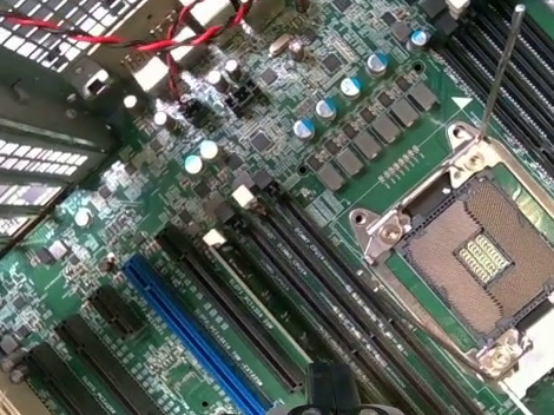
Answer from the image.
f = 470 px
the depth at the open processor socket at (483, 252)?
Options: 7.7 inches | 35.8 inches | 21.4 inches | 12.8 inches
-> 7.7 inches
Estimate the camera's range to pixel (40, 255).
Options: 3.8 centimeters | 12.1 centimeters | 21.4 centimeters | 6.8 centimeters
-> 21.4 centimeters
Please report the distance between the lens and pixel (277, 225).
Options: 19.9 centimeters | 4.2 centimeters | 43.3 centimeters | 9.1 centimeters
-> 19.9 centimeters
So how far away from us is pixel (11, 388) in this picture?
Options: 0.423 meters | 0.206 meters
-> 0.206 meters
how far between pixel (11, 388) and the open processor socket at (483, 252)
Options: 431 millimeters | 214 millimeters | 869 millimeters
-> 214 millimeters
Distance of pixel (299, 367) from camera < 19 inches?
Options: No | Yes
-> Yes
